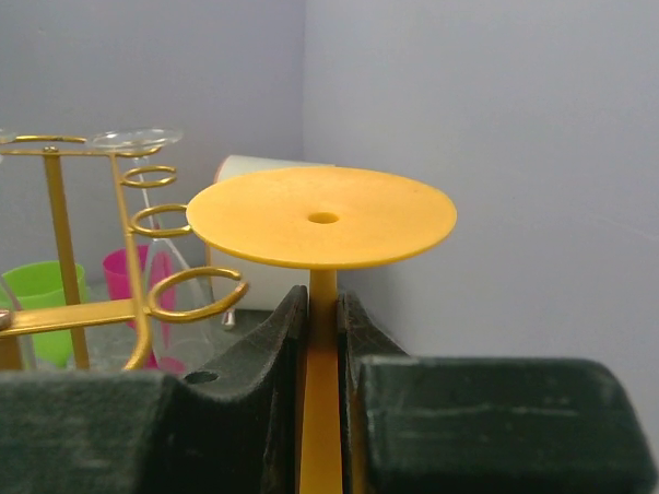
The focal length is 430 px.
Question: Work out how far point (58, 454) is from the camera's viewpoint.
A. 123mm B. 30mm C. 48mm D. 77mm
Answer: B

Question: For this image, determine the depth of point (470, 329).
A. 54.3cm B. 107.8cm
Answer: A

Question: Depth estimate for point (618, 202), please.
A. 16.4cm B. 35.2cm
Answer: B

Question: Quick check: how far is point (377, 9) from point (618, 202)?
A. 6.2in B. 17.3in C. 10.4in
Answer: B

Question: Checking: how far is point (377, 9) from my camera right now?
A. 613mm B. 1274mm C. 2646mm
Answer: A

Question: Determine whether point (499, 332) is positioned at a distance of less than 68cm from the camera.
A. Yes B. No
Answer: A

